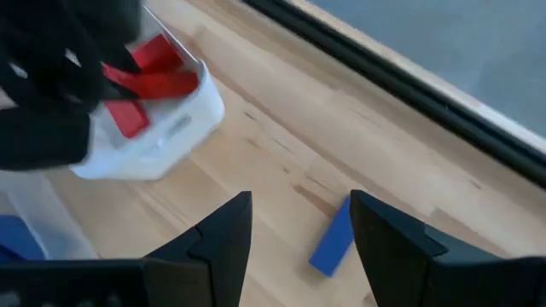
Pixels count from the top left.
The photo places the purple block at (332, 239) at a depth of 25.1 centimetres.
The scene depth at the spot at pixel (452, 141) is 27.5 centimetres.
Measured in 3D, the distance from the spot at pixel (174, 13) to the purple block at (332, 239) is 32.8 centimetres.
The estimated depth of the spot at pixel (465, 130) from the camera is 26.8 centimetres.
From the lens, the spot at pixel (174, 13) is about 34.8 centimetres away.
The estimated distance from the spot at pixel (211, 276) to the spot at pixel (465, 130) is 28.9 centimetres.
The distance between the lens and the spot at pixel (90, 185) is 30.5 centimetres.
